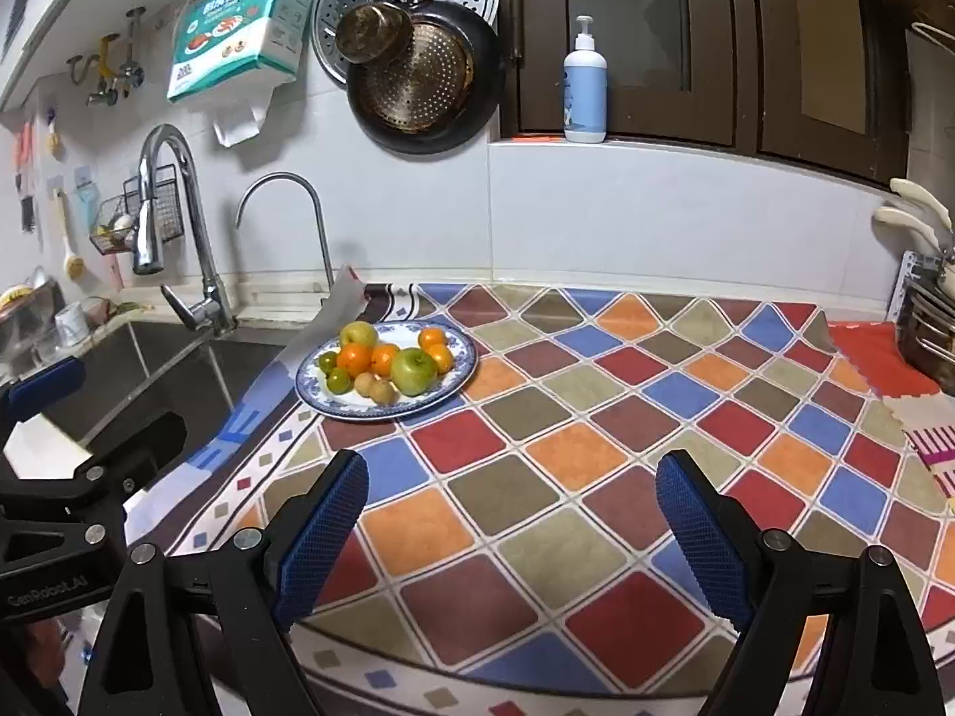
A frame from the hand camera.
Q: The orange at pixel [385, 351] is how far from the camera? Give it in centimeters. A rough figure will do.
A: 44
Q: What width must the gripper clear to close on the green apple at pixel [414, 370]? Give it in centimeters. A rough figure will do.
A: 5
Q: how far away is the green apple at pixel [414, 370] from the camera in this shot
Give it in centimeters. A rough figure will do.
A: 41
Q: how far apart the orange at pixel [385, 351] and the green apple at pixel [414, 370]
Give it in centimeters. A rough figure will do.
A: 6
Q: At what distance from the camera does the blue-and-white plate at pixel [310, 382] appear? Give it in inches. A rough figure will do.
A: 17
